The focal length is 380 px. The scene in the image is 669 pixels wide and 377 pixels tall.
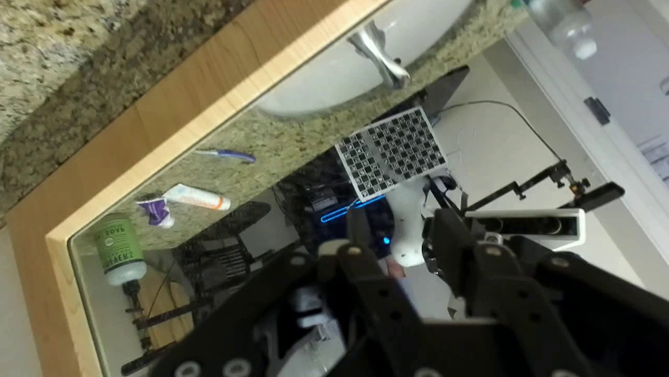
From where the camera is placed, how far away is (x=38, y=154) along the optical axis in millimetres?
402

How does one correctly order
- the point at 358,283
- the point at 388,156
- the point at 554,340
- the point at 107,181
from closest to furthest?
the point at 554,340, the point at 358,283, the point at 107,181, the point at 388,156

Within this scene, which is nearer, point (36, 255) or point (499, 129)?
point (36, 255)

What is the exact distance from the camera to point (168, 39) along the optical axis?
13.37 inches

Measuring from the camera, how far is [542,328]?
0.278 feet

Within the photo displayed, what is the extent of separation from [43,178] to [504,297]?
1.498 feet

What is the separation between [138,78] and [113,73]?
0.035m

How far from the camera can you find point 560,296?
3.81 inches

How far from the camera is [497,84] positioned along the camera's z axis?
5.723ft

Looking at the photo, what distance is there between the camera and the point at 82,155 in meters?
0.373

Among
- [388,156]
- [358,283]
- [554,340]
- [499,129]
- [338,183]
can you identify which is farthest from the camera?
[499,129]

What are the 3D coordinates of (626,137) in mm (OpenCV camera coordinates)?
(1124, -204, 1479)

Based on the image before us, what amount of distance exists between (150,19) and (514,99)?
66.32 inches

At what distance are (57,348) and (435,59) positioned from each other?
0.685 m

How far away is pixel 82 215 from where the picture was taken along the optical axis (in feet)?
1.234

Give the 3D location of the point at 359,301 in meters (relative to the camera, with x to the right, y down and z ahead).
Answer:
(0.006, 0.027, 0.094)

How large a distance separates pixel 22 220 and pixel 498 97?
177.3 cm

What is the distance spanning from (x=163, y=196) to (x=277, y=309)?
654 millimetres

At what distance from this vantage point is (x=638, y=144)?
1.471 meters

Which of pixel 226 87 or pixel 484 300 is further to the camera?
pixel 226 87

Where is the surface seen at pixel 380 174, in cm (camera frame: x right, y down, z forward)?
(12.6, -4.4, 104.9)

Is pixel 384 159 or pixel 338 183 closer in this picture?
pixel 384 159

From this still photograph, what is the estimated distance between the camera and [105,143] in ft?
1.185
